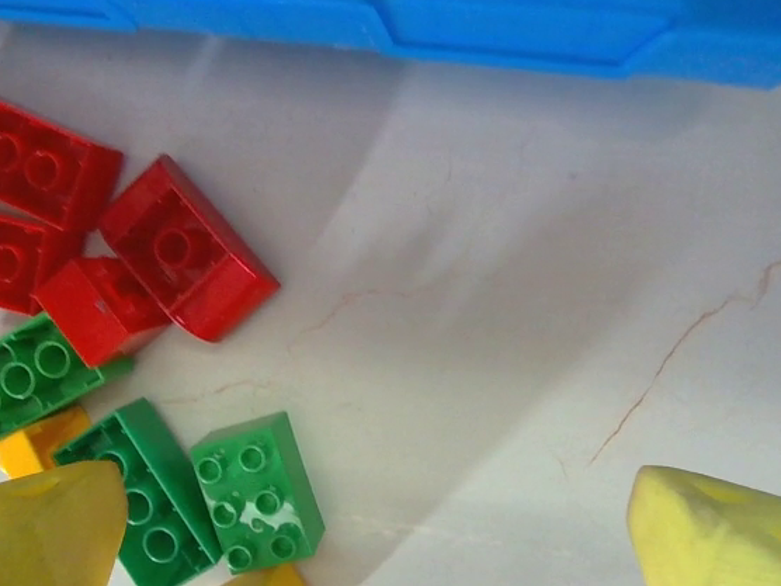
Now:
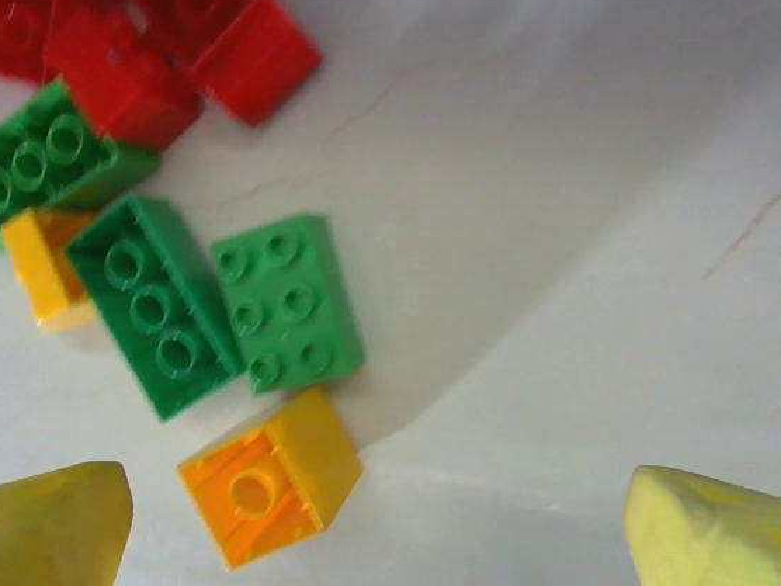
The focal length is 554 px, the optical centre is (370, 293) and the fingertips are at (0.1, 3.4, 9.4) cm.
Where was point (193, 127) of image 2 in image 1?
[165, 332]
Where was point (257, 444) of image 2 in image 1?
out of view
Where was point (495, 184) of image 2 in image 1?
[426, 388]
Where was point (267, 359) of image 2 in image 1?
[243, 547]
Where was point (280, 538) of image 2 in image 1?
out of view
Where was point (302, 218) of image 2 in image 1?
[269, 425]
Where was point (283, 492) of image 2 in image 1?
out of view
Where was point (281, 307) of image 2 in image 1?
[254, 504]
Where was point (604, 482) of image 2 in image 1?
out of view
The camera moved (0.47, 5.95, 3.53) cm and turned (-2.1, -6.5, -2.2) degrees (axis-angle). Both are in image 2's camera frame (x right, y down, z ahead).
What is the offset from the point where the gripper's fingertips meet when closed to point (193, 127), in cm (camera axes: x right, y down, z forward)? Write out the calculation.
Same point in image 1: (165, 332)
Lens distortion: small
Without the rotation = (165, 332) rotated by (2.1, 6.5, 2.2) degrees = (233, 304)
Parallax in y = 304 − 127 = 177 px
Pixels from centre = 304 − 293 = 11 px
Depth = (focal length × move down − pixels from centre × move ahead) / parallax = (554 × 5.95 − 11 × 3.53) / 177 = (3296.3 − 38.83) / 177 = 3257.47 / 177 = 18.4 cm
Right of the camera = (x − centre x) × depth / focal length = (193 − 370) × 18.4 / 554 = -5.9 cm
Down from the camera = (y − centre y) × depth / focal length = (127 − 293) × 18.4 / 554 = -5.5 cm
Offset = (right, down, depth) − fingertips = (-5.9, -5.5, 18.4) − (0.1, 3.4, 9.4) = (-6.0, -8.9, 9.0) cm
Between the fingers? no
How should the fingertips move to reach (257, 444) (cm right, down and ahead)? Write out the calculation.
Same point in image 1: out of view, so can't triangulate
Depth by eye ≈ 14.3 cm
Right of the camera = (x − centre x) × depth / focal length = (257 − 370) × 14.3 / 554 = -2.9 cm
Down from the camera = (y − centre y) × depth / focal length = (444 − 293) × 14.3 / 554 = 3.9 cm
Offset = (right, down, depth) − fingertips = (-2.9, 3.9, 14.3) − (0.1, 3.4, 9.4) = (-3.0, 0.5, 4.9) cm
Between the fingers? no
